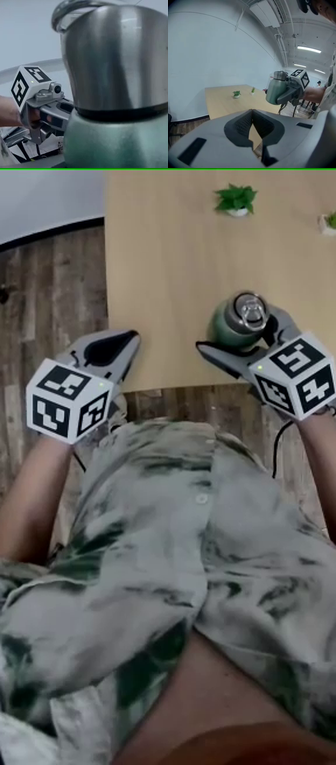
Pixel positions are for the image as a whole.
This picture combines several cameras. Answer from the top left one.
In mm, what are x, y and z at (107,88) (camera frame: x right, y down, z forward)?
(19, 4, 86)

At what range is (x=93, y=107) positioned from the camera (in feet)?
0.295

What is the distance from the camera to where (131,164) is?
5.7 cm

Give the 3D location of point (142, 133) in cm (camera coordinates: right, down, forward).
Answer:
(4.2, 3.8, 6.3)

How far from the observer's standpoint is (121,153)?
64mm

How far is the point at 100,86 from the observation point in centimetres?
9.0

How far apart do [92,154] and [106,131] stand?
2.4 centimetres

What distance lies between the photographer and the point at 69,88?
1.852 metres

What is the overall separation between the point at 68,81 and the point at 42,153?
1.408 meters

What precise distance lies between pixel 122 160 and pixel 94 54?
0.302ft

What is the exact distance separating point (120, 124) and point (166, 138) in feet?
0.132

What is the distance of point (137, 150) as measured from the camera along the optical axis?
5.9 cm

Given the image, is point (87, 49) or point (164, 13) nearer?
point (87, 49)

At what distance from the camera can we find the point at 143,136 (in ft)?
0.202

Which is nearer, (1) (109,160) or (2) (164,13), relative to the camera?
(1) (109,160)

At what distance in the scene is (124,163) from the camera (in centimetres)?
6.0

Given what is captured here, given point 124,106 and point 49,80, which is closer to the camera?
point 124,106
